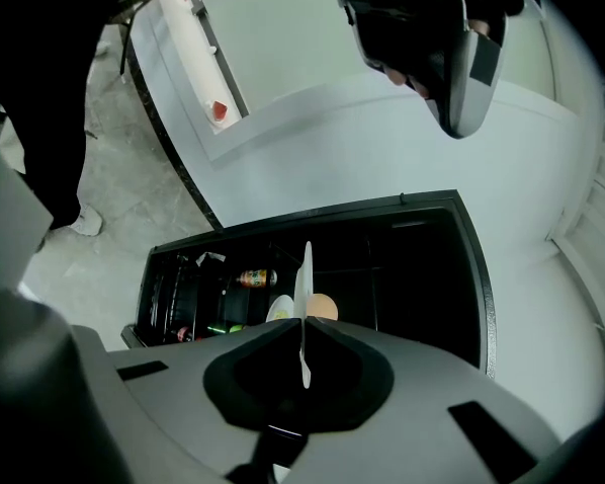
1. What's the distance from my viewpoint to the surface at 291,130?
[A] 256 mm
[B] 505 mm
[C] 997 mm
B
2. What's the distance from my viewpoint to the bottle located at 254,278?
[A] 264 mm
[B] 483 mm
B
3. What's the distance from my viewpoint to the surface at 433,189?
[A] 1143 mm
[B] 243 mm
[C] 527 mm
C
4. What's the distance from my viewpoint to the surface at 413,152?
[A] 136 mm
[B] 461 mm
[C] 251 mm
B
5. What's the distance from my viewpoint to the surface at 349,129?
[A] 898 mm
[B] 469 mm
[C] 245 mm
B
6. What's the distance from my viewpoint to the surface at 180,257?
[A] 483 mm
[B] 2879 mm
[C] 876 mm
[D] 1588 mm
A
